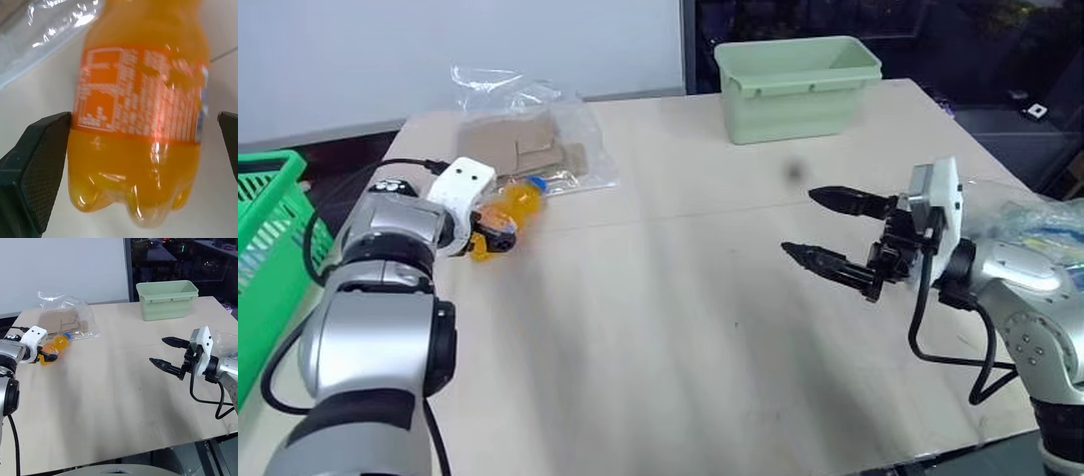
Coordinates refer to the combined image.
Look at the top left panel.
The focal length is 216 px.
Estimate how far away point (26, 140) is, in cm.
6.9
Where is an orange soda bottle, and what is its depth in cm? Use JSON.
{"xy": [142, 102], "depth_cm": 7.6}
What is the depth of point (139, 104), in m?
0.076
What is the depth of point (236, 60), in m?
0.111
